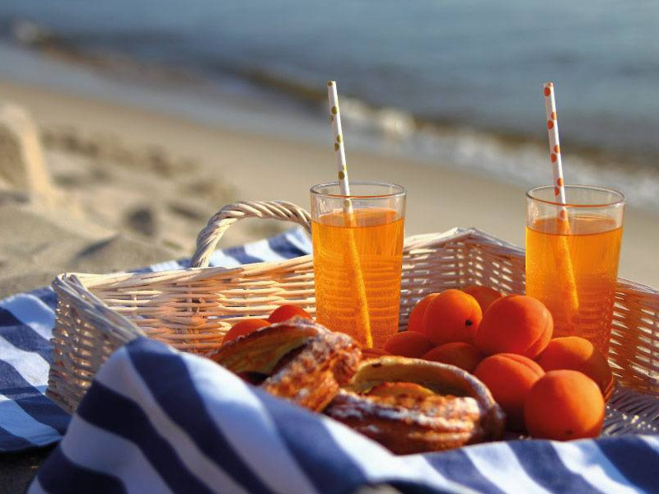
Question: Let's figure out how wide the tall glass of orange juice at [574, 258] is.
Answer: 0.067 metres.

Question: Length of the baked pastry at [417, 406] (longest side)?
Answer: 0.102 metres.

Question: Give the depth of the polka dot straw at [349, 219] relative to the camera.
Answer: 0.978 metres.

